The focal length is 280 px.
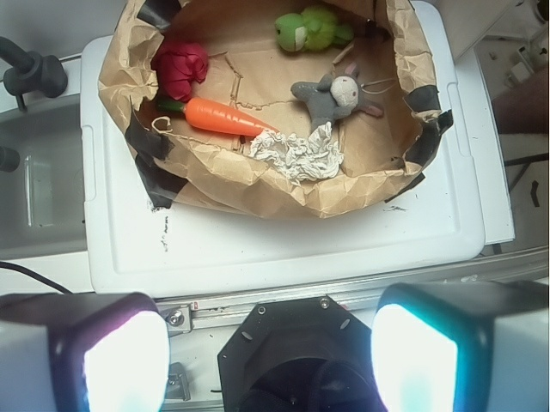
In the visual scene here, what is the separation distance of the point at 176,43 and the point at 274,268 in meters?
0.245

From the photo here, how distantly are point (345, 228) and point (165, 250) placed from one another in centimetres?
18.7

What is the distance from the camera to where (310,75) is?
0.299 metres

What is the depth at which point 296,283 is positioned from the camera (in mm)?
288

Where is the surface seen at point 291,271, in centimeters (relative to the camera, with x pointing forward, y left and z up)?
(28.8, -3.1, -6.3)

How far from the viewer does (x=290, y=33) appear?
27.3 cm

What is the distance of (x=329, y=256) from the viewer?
11.36 inches

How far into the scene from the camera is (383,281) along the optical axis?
11.37 inches

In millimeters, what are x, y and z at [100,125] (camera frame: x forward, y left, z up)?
(300, 176, 92)

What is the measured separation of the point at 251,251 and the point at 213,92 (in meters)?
0.172

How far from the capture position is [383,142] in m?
0.291

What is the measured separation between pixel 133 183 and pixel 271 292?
18.5 cm

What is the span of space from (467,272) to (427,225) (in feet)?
0.231

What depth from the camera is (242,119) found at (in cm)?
27.2

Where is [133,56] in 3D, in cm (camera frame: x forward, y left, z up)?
(18.5, 8.6, 10.4)

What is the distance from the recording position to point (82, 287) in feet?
0.980

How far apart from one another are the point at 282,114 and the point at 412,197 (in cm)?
16.2

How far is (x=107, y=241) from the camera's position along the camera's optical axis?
29.3 cm
